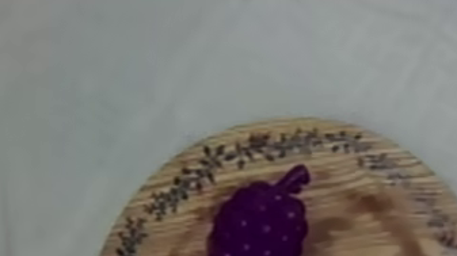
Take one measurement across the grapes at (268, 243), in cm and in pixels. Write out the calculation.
Real size ≈ 6.9 cm
Edges: (212, 227), (302, 253)
Size in the image = √((302 - 212)² + (253 - 227)²) = 94 px
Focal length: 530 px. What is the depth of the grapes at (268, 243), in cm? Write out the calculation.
Distance = focal length · real size / size in the image = 530 · 6.9 / 94 = 38.9 cm
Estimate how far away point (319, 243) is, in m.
0.40
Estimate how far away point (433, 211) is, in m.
0.38
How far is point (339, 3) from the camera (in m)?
0.46
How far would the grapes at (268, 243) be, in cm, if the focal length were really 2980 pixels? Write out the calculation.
Distance = focal length · real size / size in the image = 2980 · 6.9 / 94 = 218.7 cm
